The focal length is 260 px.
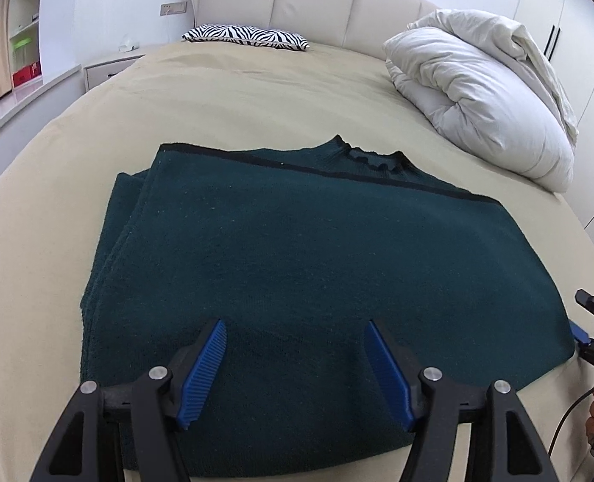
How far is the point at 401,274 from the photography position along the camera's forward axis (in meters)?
0.166

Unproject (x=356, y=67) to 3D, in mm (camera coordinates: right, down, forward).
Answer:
(259, -756, 929)

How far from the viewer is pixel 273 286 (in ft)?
0.470

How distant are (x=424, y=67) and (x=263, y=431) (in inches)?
30.41

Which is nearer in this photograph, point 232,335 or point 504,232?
point 232,335

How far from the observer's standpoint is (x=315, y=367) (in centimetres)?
11.9

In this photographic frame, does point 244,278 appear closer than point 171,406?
No

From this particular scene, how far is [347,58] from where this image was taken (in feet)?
3.447

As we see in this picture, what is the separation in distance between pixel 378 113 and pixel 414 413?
537 millimetres

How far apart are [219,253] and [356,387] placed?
4.26 inches

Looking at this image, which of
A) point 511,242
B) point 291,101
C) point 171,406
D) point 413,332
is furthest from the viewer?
point 291,101

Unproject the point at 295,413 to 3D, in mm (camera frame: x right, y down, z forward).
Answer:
(0, 81, 103)

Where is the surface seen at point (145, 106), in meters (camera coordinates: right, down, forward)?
(-0.227, -0.206, 0.309)

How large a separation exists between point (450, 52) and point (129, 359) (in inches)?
30.12

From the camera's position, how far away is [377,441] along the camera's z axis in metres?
0.099

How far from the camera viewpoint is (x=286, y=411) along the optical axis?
0.103m

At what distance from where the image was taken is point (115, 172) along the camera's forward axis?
208mm

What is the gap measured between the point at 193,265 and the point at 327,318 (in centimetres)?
8.1

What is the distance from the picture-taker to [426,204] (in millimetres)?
234

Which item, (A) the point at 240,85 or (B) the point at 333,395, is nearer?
(B) the point at 333,395

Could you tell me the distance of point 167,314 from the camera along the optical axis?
119 millimetres

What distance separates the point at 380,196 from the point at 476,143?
1.416 feet

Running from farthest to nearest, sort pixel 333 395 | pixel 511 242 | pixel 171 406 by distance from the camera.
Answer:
pixel 511 242 → pixel 333 395 → pixel 171 406
